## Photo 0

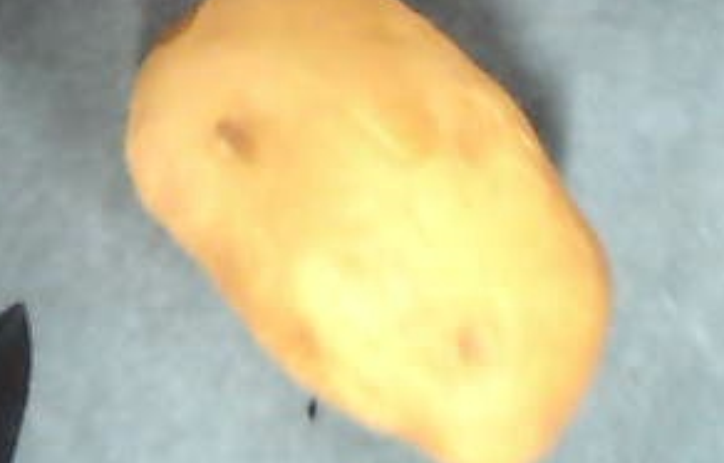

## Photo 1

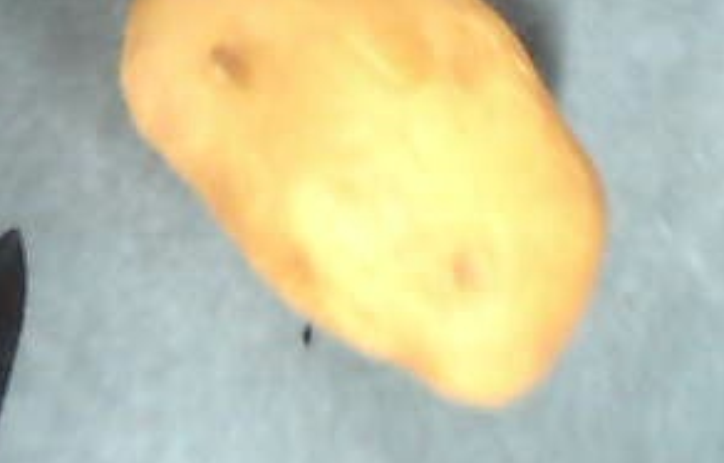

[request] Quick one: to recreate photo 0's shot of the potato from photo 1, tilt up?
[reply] yes
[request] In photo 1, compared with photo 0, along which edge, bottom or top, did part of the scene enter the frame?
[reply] bottom
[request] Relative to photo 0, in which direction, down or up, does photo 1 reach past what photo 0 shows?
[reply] down
